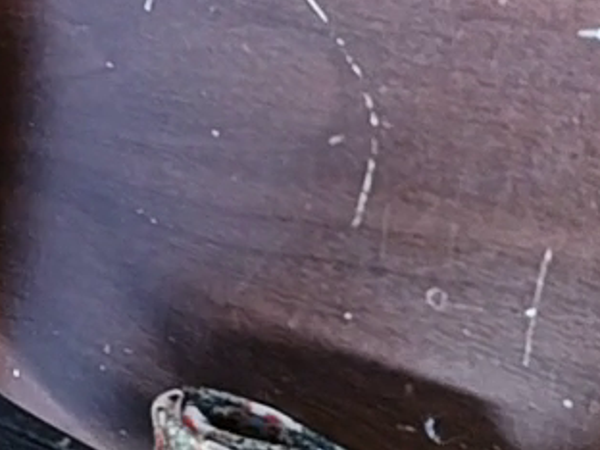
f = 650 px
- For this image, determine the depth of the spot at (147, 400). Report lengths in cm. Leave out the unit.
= 15.3
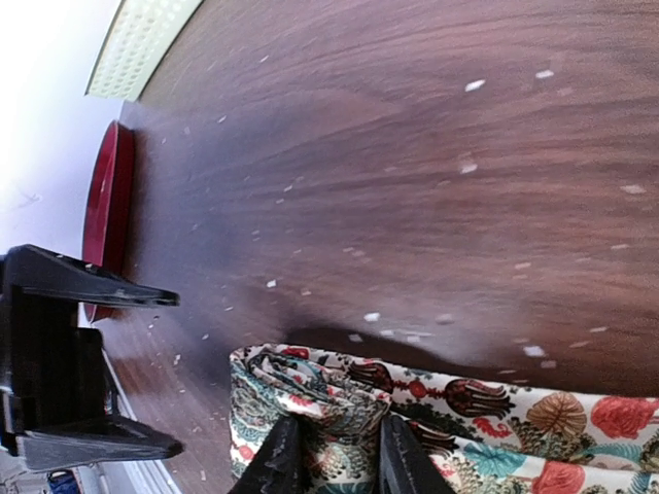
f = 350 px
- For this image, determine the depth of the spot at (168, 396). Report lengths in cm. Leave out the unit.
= 23.1
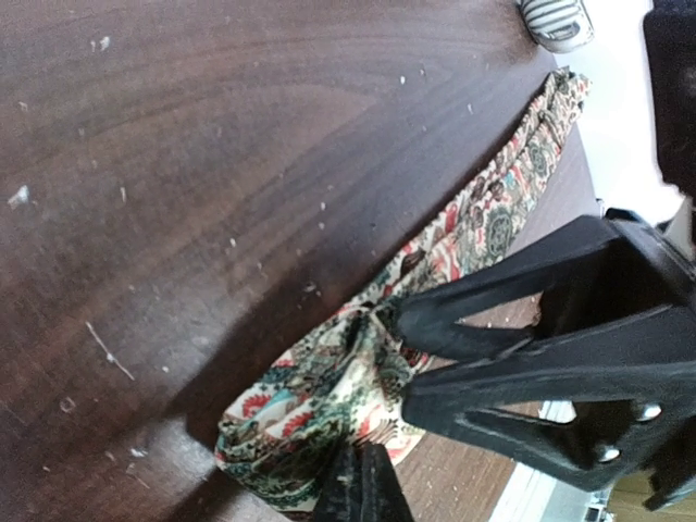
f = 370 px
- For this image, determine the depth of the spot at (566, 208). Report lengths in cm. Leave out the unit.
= 35.0
